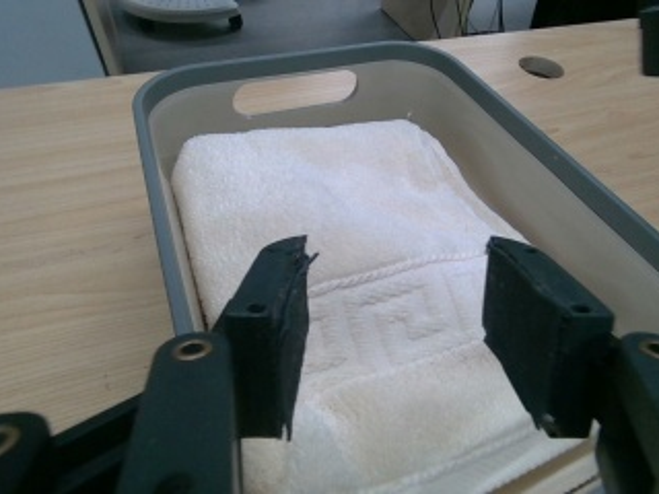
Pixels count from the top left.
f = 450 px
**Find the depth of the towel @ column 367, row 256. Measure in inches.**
7.9

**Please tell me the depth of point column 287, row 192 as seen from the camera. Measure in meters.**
0.223

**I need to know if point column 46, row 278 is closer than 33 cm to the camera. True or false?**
true

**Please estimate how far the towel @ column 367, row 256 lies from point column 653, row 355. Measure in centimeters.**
14.2

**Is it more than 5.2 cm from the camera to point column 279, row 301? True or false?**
true

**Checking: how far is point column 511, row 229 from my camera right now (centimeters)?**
24.2

